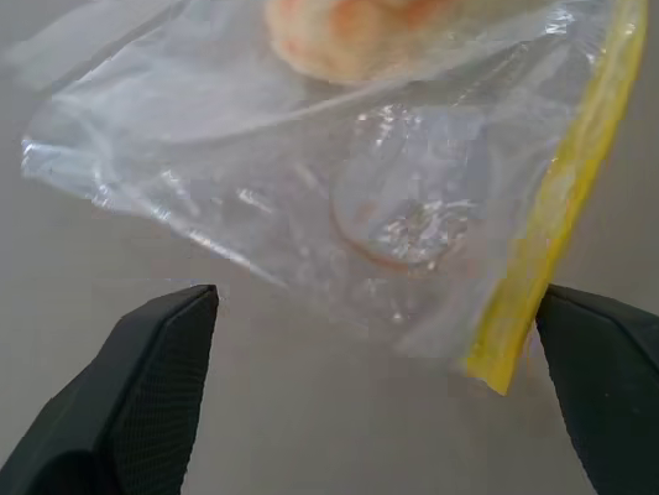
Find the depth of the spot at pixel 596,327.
About 7.8 cm.

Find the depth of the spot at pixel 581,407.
About 8.1 cm.

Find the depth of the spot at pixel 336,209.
About 13.7 cm.

